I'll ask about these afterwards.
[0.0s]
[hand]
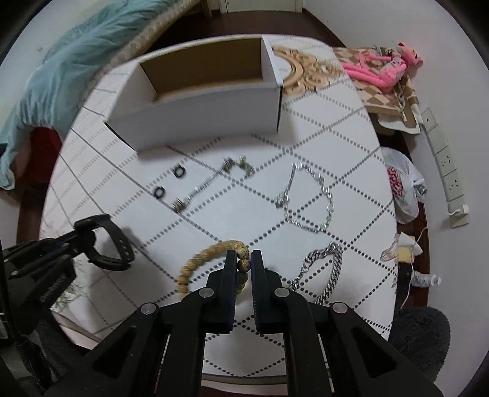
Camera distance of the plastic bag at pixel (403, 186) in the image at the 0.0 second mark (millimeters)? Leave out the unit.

419

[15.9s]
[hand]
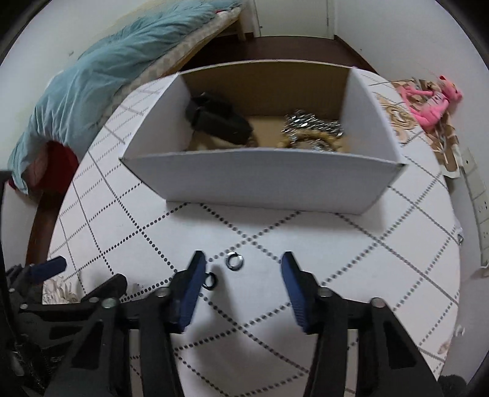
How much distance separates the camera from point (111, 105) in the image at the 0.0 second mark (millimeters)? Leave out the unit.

150

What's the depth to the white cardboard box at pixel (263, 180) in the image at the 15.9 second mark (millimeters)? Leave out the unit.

112

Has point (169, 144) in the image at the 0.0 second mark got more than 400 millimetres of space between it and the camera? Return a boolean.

False

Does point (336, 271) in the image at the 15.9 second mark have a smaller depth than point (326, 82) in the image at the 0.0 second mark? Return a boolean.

True

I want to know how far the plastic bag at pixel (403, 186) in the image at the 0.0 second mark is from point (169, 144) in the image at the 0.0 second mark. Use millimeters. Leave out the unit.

615

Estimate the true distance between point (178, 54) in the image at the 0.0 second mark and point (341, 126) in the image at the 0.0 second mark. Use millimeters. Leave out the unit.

237

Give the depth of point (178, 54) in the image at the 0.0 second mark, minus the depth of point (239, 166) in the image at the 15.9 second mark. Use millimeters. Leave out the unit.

83

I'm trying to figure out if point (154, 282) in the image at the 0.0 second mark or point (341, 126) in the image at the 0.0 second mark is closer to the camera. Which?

point (154, 282) in the image at the 0.0 second mark

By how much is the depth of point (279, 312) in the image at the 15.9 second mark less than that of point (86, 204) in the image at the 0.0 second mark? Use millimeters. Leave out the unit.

83

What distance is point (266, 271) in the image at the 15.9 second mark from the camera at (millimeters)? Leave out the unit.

131

